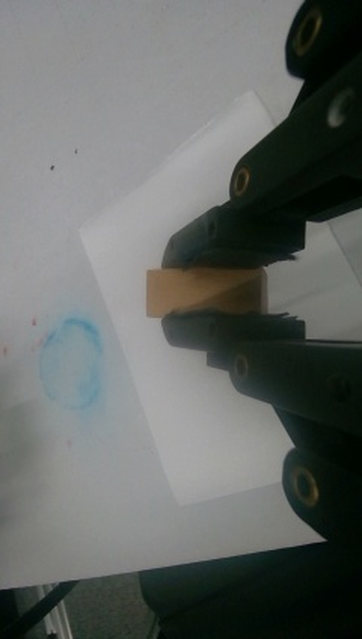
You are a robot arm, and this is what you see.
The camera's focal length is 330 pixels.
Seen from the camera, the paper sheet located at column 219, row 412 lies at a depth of 14.1 centimetres.
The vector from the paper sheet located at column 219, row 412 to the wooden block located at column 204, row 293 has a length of 6.5 centimetres.
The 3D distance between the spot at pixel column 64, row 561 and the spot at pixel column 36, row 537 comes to 2.1 centimetres.
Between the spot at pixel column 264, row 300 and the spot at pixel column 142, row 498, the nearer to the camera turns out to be the spot at pixel column 264, row 300.
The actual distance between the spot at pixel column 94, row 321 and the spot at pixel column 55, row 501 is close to 10.1 centimetres.
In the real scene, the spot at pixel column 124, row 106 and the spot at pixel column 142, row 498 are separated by 19.6 centimetres, point to point.
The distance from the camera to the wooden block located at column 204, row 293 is 9.8 centimetres.
